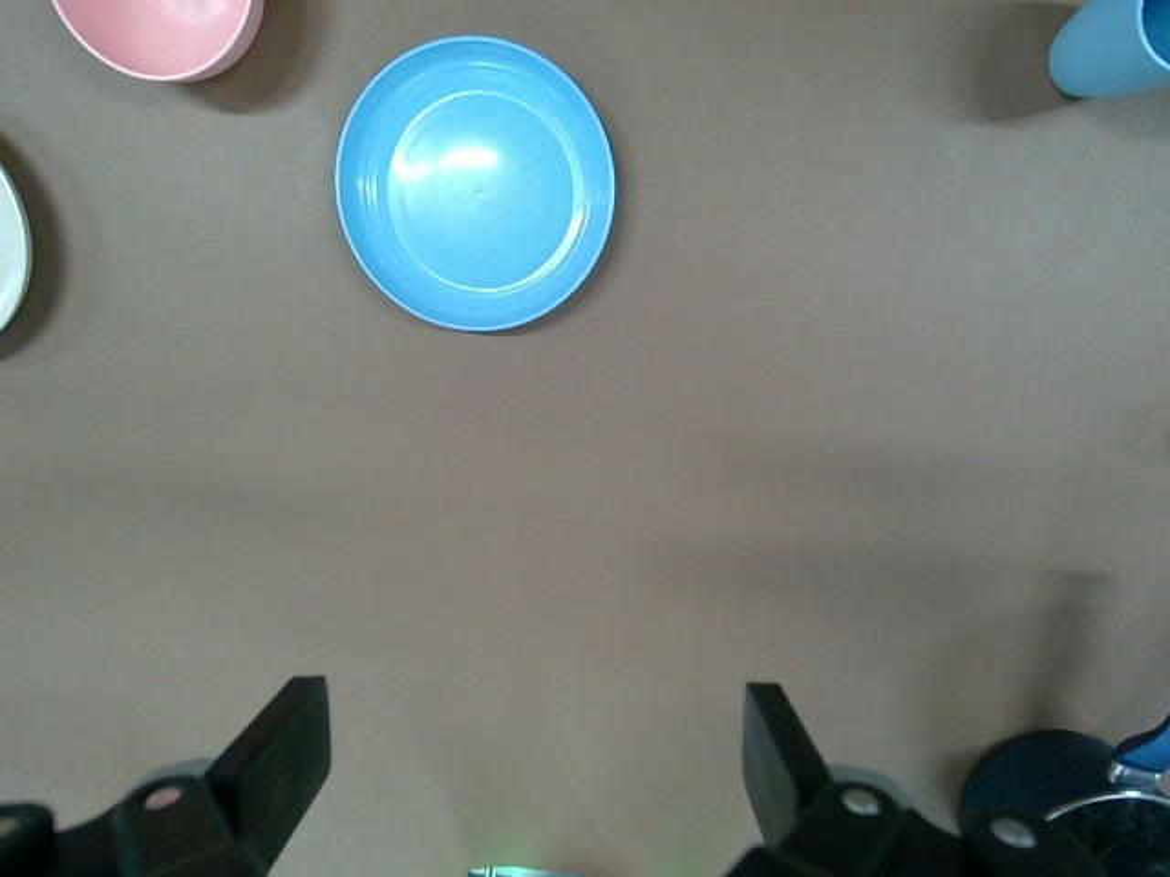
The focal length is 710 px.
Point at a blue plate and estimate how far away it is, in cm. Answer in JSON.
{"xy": [478, 183], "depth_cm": 51.6}
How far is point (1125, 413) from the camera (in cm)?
54.6
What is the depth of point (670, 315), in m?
0.539
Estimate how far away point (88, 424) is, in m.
0.573
